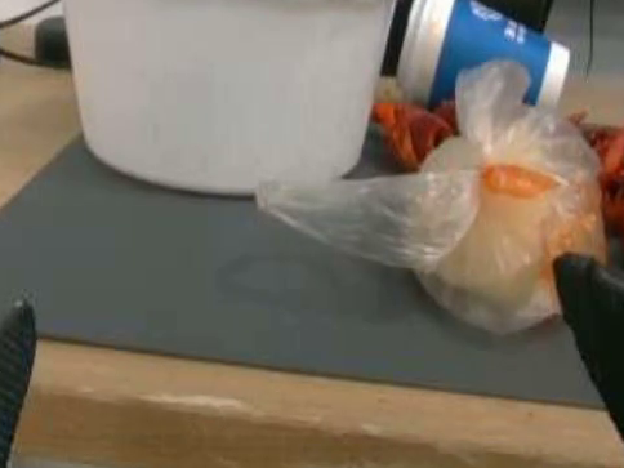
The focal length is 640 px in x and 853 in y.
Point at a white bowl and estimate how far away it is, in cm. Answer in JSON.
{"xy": [227, 71], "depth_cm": 32.8}
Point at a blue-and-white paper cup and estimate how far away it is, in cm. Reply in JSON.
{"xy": [455, 32], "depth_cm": 50.0}
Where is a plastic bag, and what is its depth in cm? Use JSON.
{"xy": [503, 196], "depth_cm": 24.4}
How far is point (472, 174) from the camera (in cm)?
25.4
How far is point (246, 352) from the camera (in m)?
0.237
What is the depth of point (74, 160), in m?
0.403
